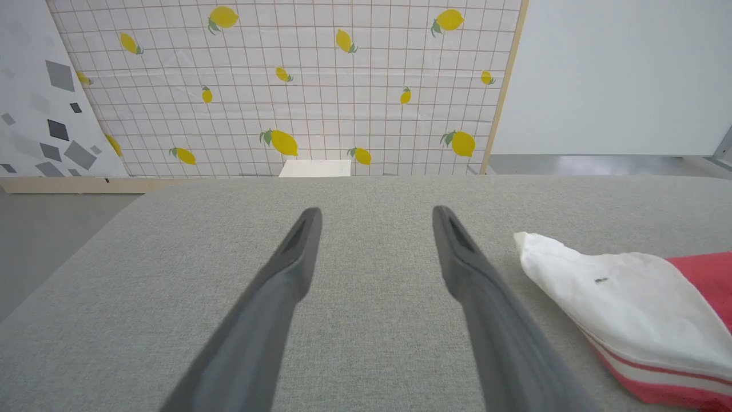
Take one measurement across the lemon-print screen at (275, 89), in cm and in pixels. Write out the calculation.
Real span ≈ 127.2 cm
Endpoints: (83, 89), (504, 89)
Span in the image = 504 - 83 = 421 px
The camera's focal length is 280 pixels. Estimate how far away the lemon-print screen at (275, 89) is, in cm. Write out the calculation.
Depth = focal length * real span / span in the image = 280 * 127.2 / 421 = 84.6 cm
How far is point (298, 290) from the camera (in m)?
0.08
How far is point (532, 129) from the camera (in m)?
1.10
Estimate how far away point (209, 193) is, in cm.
39.9
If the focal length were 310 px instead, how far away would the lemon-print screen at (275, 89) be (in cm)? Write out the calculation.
Depth = focal length * real span / span in the image = 310 * 127.2 / 421 = 93.7 cm
